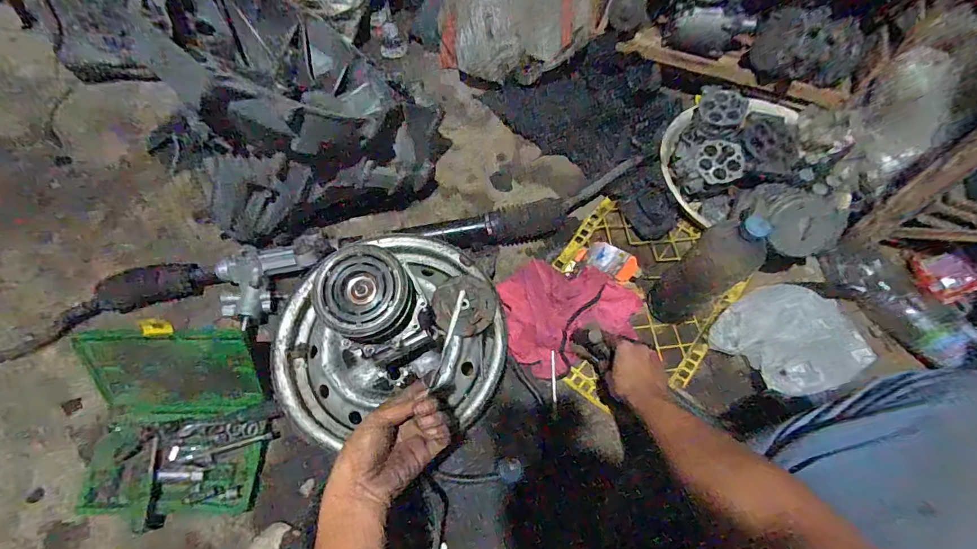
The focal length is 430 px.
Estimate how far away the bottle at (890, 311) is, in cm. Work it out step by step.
Endpoints: (826, 251), (962, 362)
Actual size ~ 32.4 cm
Size in pixels = sqrt((962 - 826)**2 + (362 - 251)**2) = 176 px
Distance from the camera = focal length * actual size / size in pixels = 430 * 32.4 / 176 = 79.2 cm
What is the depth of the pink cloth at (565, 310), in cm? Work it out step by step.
Endpoints: (500, 302), (643, 303)
Actual size ~ 26.7 cm
Size in pixels = sqrt((643 - 500)**2 + (303 - 302)**2) = 143 px
Distance from the camera = focal length * actual size / size in pixels = 430 * 26.7 / 143 = 80.3 cm
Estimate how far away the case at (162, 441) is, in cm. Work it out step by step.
Endpoints: (73, 336), (250, 509)
Actual size ~ 41.7 cm
Size in pixels = sqrt((250 - 73)**2 + (509 - 336)**2) = 248 px
Distance from the camera = focal length * actual size / size in pixels = 430 * 41.7 / 248 = 72.3 cm
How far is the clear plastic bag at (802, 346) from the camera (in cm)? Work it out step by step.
Endpoints: (736, 301), (852, 381)
Actual size ~ 25.0 cm
Size in pixels = sqrt((852 - 736)**2 + (381 - 301)**2) = 141 px
Distance from the camera = focal length * actual size / size in pixels = 430 * 25.0 / 141 = 76.2 cm
